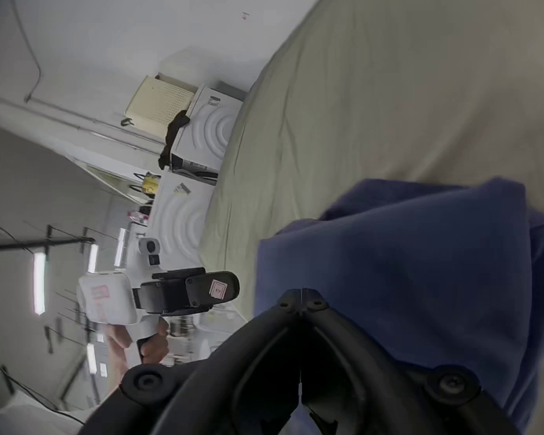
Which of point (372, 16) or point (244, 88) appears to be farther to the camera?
point (244, 88)

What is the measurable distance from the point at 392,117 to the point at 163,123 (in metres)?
1.67

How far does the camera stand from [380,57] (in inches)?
7.38

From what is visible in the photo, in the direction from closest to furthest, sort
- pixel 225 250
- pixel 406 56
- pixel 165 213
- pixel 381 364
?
pixel 381 364, pixel 406 56, pixel 225 250, pixel 165 213

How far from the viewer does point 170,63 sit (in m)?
1.30

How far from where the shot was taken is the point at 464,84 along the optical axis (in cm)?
9.5

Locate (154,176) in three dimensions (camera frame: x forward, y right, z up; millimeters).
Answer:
(1250, -737, 238)

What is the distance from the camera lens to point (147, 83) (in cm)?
136.3

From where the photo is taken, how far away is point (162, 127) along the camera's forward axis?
4.797ft

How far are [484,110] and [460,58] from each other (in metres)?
0.06

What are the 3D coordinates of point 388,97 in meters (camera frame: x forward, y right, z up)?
(0.169, 0.108, 0.114)

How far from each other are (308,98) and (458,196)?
32.1 cm

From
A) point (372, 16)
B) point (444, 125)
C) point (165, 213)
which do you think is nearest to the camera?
point (444, 125)

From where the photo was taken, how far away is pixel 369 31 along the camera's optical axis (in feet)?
0.71

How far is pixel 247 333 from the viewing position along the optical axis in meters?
0.08

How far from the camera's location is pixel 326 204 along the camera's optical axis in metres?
0.23

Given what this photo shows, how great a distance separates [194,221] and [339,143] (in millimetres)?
1187

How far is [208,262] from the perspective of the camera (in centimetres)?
83.8

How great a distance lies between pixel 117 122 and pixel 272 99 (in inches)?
84.11

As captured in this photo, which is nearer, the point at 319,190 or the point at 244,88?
the point at 319,190

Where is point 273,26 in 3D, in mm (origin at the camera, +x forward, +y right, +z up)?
(885, -27, 1003)

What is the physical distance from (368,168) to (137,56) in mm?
1975

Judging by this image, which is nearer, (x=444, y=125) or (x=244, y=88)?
(x=444, y=125)
